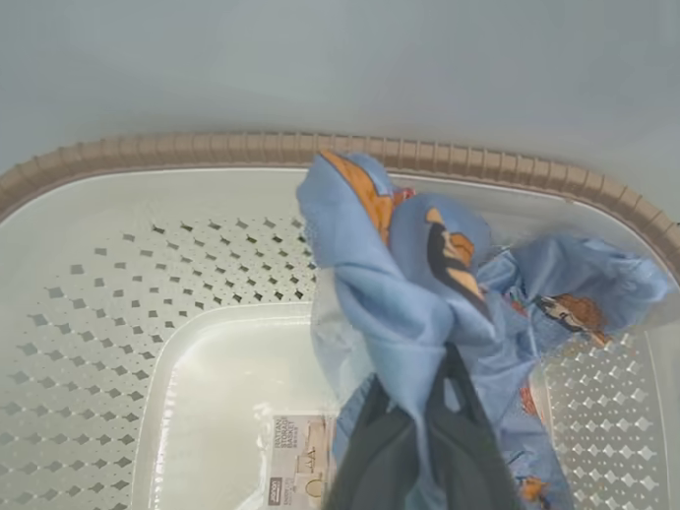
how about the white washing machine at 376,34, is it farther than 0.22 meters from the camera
No
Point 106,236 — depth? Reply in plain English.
Point 106,236 sits about 0.222 meters away.
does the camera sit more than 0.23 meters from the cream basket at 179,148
No
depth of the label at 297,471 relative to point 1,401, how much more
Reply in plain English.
I'd say 0.051 meters.
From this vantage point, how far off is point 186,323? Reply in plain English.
0.291 meters or so.
